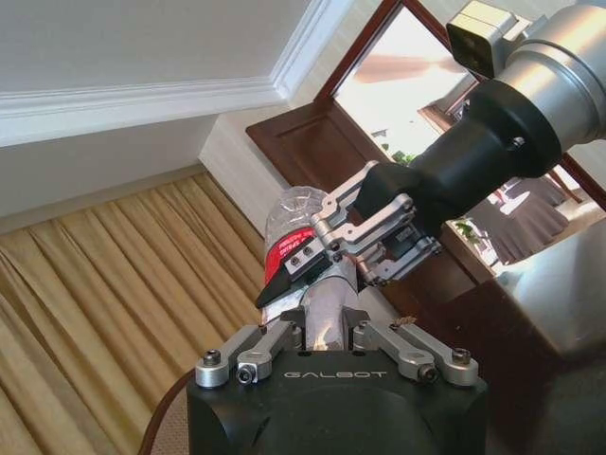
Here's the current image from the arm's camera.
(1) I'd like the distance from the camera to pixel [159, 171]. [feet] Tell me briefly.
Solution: It's roughly 8.3 ft from the lens.
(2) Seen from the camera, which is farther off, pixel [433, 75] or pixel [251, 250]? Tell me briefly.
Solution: Probably pixel [251, 250].
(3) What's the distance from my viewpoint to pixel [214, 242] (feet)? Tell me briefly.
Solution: Pixel [214, 242] sits about 9.4 ft away.
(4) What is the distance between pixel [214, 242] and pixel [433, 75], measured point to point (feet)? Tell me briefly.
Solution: They're about 6.3 ft apart.
